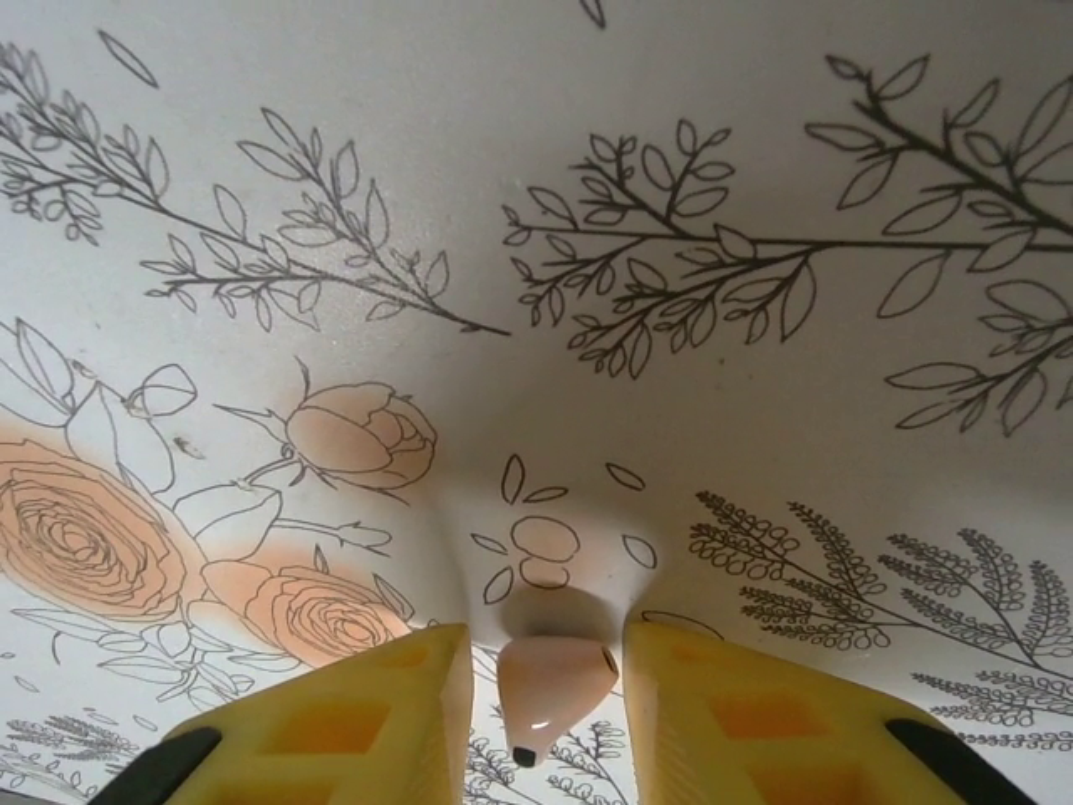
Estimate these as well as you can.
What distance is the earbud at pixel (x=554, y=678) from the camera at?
8.7 cm.
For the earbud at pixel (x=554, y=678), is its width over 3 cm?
Nope.
